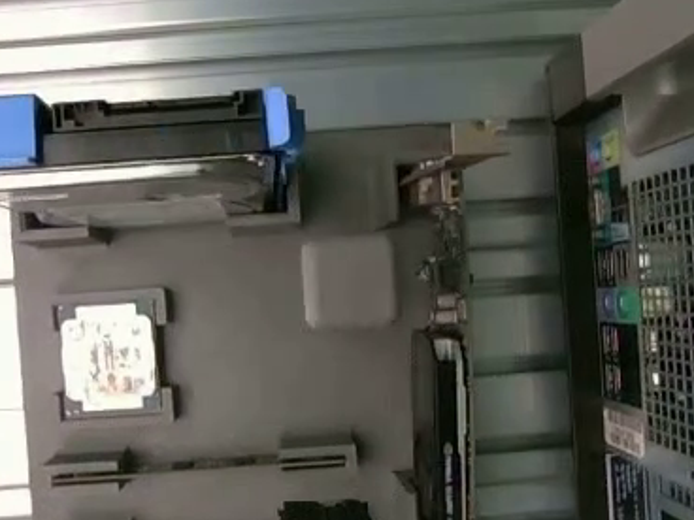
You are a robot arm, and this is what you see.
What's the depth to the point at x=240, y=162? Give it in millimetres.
222 mm
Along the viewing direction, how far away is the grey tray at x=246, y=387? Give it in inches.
14.0 in
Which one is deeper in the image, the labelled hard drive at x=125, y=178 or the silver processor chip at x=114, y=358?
the silver processor chip
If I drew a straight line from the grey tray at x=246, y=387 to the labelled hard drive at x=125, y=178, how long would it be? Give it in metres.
0.165 m
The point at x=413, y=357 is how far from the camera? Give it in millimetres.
336 mm
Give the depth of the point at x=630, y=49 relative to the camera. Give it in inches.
11.5 in
